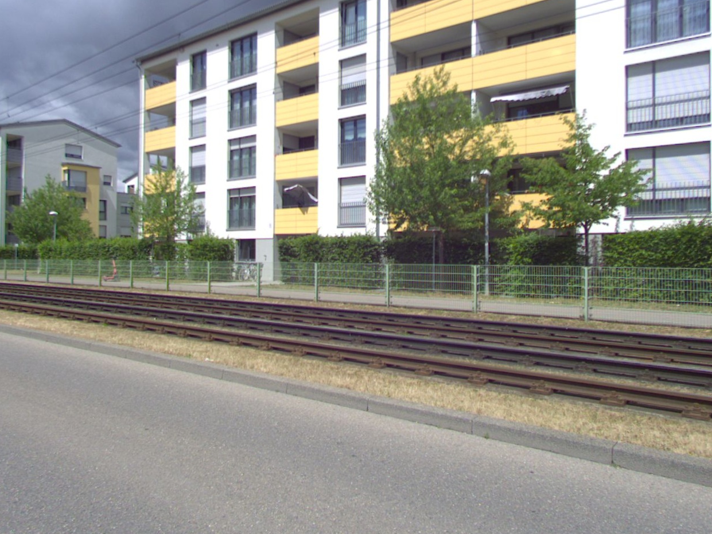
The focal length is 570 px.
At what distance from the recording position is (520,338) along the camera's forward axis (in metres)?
9.85

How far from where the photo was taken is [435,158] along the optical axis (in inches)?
804

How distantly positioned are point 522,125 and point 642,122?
3.99 meters

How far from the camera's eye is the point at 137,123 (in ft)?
120

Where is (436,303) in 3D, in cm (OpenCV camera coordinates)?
(221, 96, 1603)

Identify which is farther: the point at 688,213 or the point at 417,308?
the point at 688,213

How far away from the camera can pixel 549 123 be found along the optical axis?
68.0 feet

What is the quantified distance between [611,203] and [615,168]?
102 inches

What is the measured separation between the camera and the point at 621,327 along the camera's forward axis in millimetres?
11372

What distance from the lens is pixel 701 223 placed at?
15.5m

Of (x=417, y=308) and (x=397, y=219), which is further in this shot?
(x=397, y=219)

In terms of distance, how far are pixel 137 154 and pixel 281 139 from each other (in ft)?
41.0

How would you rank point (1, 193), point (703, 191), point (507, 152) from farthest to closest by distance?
point (1, 193) → point (507, 152) → point (703, 191)

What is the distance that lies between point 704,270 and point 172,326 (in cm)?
1336

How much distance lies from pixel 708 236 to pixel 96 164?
197ft

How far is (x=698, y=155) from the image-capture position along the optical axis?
18127 mm

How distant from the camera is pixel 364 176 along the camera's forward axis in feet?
85.1

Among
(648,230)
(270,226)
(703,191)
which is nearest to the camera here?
(648,230)

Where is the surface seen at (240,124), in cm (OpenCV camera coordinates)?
(-640, -763, 3106)

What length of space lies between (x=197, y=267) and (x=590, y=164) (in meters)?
19.0

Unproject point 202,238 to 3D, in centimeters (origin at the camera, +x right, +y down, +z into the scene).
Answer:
(-890, -162, 3287)

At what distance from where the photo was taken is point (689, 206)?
60.4 feet

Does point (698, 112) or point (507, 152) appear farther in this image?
point (507, 152)
